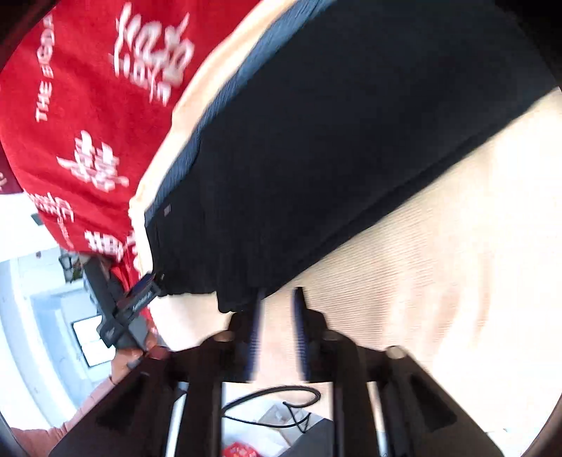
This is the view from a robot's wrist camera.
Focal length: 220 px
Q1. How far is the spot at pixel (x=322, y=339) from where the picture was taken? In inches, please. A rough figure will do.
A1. 3 inches

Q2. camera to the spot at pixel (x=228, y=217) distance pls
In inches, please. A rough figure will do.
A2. 8 inches

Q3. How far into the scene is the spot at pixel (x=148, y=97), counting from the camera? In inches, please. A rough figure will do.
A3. 9 inches

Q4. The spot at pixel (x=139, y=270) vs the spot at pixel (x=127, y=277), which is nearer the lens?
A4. The spot at pixel (x=139, y=270)

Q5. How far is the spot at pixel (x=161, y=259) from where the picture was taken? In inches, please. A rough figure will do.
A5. 14 inches

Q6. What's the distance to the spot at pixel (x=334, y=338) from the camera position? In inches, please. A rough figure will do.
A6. 3 inches

